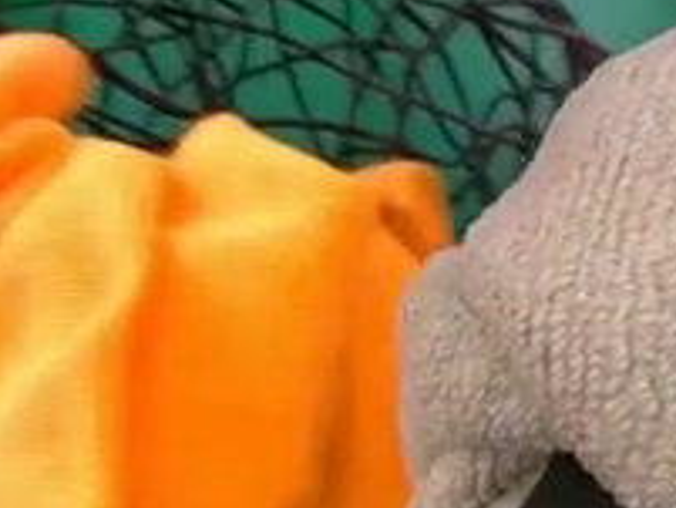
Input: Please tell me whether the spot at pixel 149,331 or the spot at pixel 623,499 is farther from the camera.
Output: That's the spot at pixel 149,331.
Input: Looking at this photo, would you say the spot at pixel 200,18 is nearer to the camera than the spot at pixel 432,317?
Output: nope
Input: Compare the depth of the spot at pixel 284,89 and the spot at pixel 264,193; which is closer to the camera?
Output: The spot at pixel 264,193 is closer.
